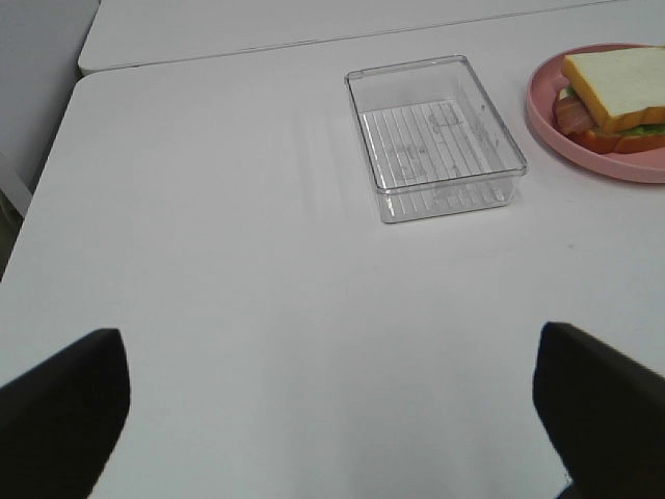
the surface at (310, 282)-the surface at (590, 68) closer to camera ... The surface at (310, 282).
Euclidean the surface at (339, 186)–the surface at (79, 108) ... 35.6 centimeters.
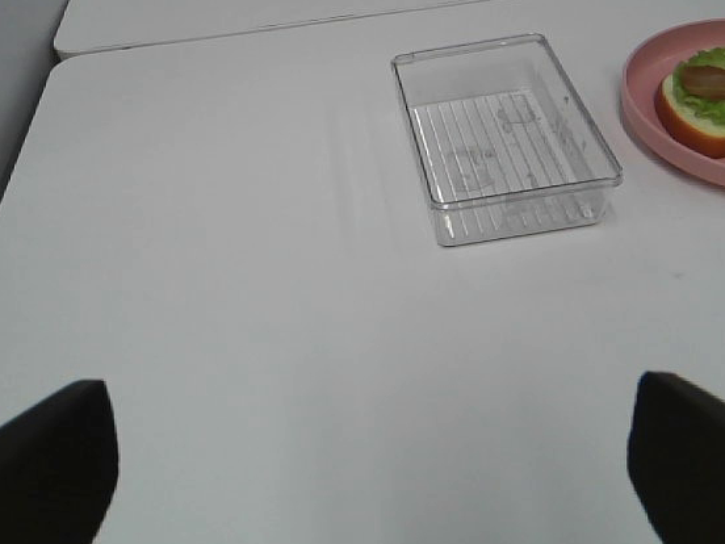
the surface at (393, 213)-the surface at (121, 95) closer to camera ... The surface at (393, 213).
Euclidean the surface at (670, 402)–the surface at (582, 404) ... 29.5 centimeters.
